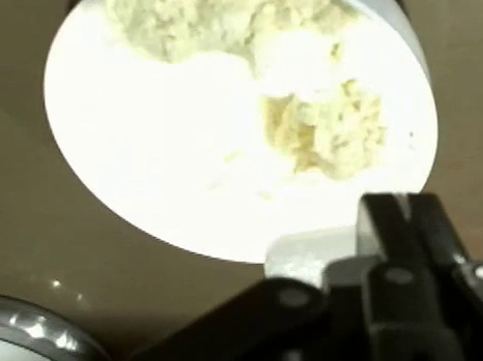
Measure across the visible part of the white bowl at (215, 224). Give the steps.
Real size: about 16.1 cm
Edges: (65, 158), (407, 20)
Size in pixels = sqrt((407 - 65)^2 + (158 - 20)^2) = 369 px
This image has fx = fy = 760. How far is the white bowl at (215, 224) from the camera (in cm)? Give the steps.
Depth = focal length * real size / size in pixels = 760 * 16.1 / 369 = 33.2 cm
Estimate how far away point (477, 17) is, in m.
0.343
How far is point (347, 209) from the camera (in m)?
0.341
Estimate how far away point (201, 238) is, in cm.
36.5
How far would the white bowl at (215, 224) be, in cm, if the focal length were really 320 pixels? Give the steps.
Depth = focal length * real size / size in pixels = 320 * 16.1 / 369 = 14.0 cm
